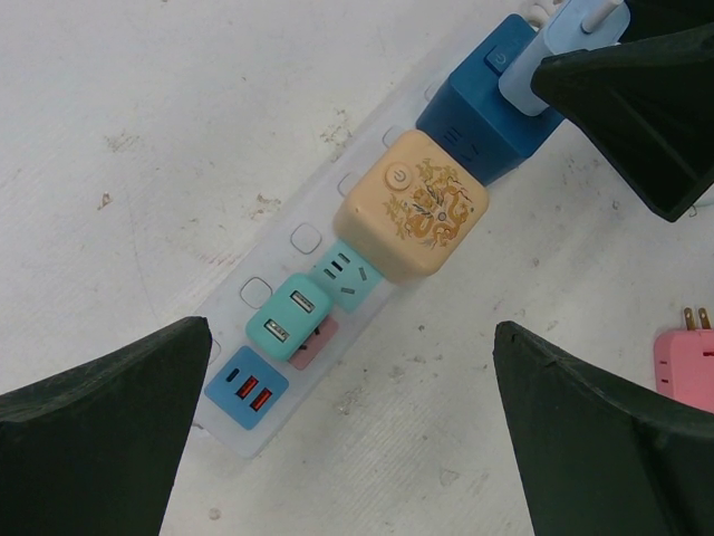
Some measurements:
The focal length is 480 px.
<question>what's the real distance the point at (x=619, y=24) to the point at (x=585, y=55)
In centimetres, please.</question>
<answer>3.7 cm</answer>
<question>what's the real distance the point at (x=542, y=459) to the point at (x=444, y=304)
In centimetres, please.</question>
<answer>21.5 cm</answer>
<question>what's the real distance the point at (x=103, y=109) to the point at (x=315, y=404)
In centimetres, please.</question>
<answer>22.7 cm</answer>
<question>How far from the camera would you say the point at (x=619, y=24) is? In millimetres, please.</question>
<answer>197 mm</answer>
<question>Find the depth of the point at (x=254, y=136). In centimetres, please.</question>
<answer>31.6 cm</answer>
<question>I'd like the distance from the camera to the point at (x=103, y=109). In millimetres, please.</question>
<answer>304 mm</answer>
